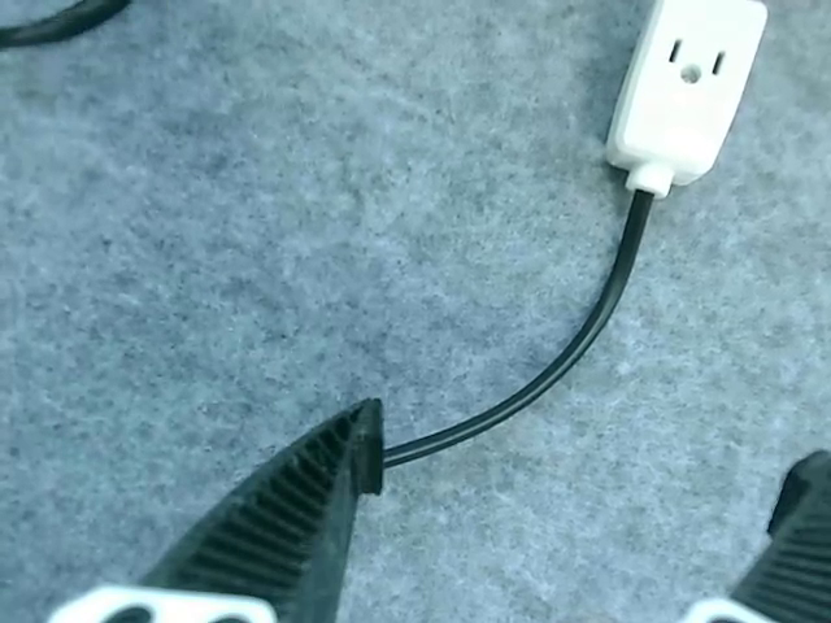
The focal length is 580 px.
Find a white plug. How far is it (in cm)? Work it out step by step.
Position in the image: (694, 59)
Endpoints: (629, 72), (735, 110)
Apparent span = √((735 − 629)² + (110 − 72)²) = 113 px
True span ≈ 2.9 cm
Depth = focal length × true span / apparent span = 580 × 2.9 / 113 = 14.9 cm
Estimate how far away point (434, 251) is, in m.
0.164
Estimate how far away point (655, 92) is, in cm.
15.5
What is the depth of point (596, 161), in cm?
17.3
